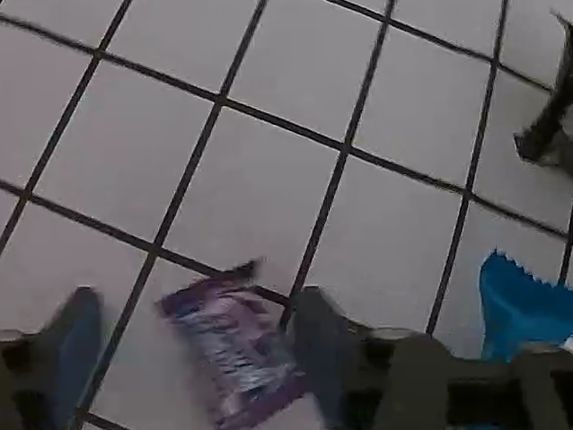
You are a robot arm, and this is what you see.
the purple-wrapped candy at (251, 377) z-depth	16.1 cm
the purple-wrapped candy at (251, 377) grasp width	2.2 cm
